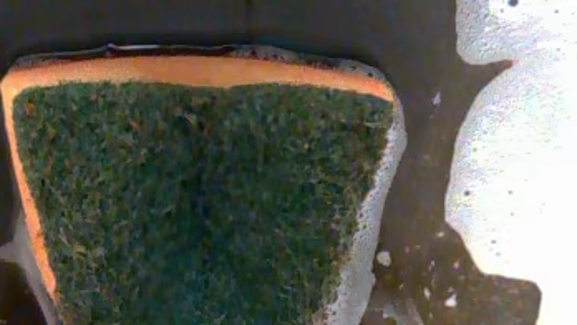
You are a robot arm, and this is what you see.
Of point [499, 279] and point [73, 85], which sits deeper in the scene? Point [499, 279]
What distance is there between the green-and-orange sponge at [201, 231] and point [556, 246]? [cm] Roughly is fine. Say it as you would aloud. Seven centimetres
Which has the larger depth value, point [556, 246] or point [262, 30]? Point [556, 246]
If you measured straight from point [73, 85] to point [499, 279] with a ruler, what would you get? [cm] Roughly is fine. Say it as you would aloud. Nine centimetres
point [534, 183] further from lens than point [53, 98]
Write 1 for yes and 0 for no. 1
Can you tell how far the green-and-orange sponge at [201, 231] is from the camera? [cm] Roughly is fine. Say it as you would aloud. Seven centimetres
